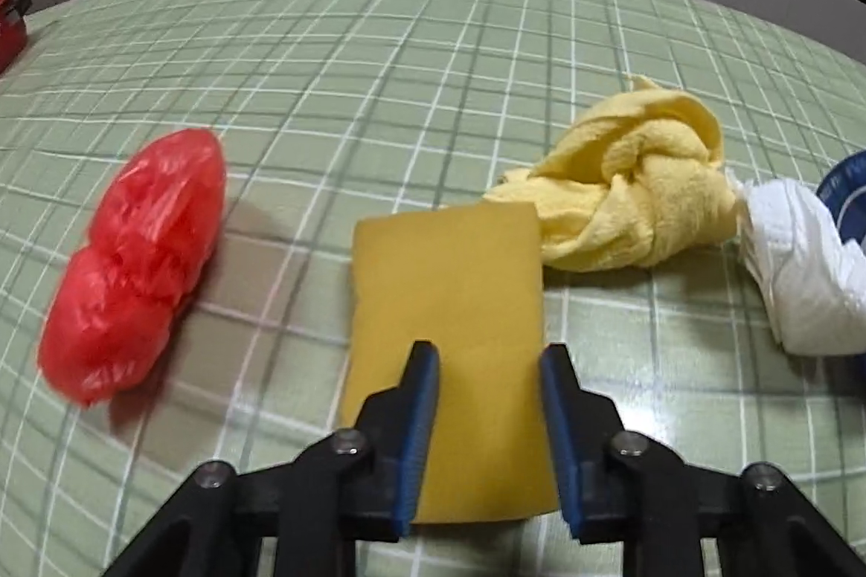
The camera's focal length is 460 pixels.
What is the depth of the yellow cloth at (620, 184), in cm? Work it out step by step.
Real span ≈ 6.6 cm
Edge pixels: (573, 123), (674, 254)
Span in the image = √((674 − 573)² + (254 − 123)²) = 165 px
Depth = focal length × real span / span in the image = 460 × 6.6 / 165 = 18.4 cm
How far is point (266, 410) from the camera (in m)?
0.15
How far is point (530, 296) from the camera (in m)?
0.14
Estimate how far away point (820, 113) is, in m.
0.30
